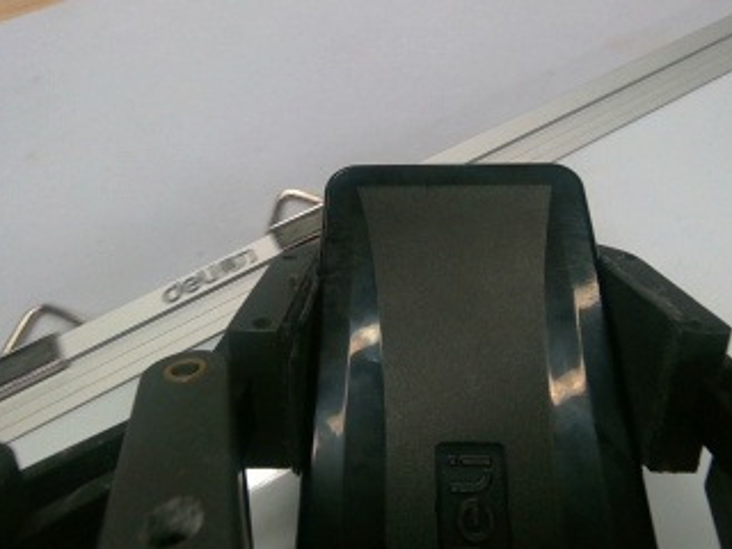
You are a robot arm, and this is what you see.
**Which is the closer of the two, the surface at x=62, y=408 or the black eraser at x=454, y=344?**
Closer: the black eraser at x=454, y=344

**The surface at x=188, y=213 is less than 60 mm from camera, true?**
no

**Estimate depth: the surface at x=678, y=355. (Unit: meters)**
That's 0.063 m.

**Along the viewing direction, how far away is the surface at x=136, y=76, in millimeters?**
Approximately 171 mm.

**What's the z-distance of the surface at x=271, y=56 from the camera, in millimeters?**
Depth: 171 mm.

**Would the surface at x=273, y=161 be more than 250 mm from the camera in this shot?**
no

